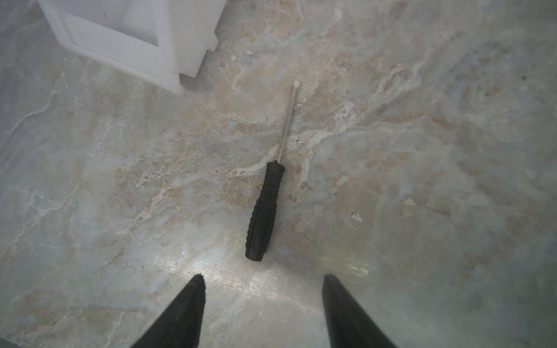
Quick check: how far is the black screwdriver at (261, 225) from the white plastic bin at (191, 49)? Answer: 146mm.
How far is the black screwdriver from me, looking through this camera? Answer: 151mm.
